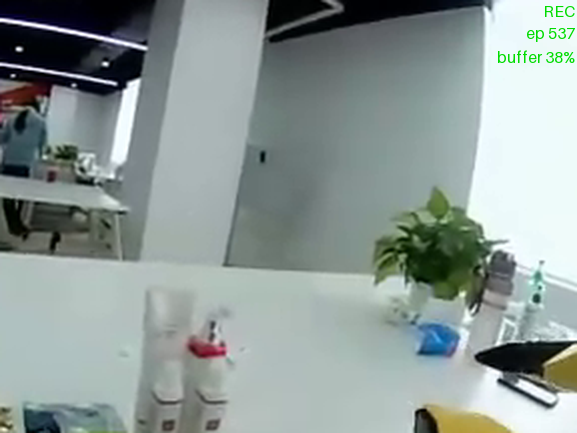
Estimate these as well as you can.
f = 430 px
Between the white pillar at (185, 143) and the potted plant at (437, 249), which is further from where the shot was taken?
the white pillar
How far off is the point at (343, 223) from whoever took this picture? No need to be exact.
3.1m
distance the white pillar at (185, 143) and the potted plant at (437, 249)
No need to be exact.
2.1m
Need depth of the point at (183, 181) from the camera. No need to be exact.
2.8m
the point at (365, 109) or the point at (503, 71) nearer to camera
the point at (503, 71)
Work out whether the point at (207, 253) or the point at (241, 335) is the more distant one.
the point at (207, 253)
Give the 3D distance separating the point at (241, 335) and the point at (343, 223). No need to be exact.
2.4m
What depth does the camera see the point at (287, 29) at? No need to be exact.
3.6m
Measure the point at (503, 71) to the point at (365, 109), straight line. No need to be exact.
1.1m
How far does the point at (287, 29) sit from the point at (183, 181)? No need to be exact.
1.8m
